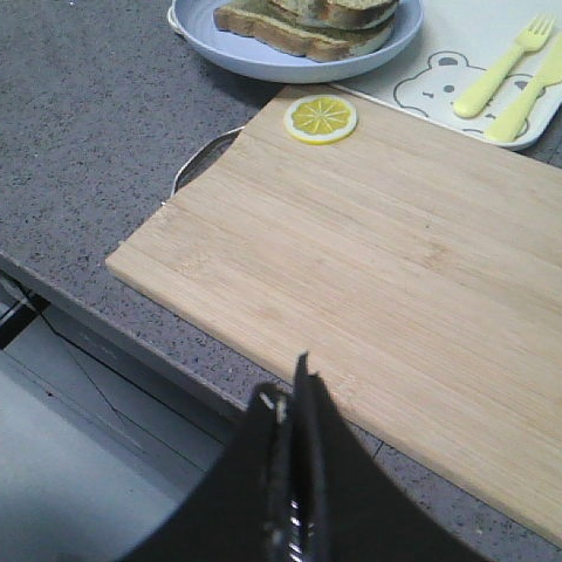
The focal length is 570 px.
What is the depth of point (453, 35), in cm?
54.2
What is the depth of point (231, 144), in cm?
47.3
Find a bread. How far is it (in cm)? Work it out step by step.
Pixel: (281, 34)
Opposite edges: (214, 19), (382, 43)
Size in the image = sqrt((382 - 214)^2 + (43 - 19)^2) = 170 px
Actual size ≈ 15.5 cm
Distance = focal length * actual size / size in the image = 570 * 15.5 / 170 = 52.0 cm
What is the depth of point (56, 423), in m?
1.235
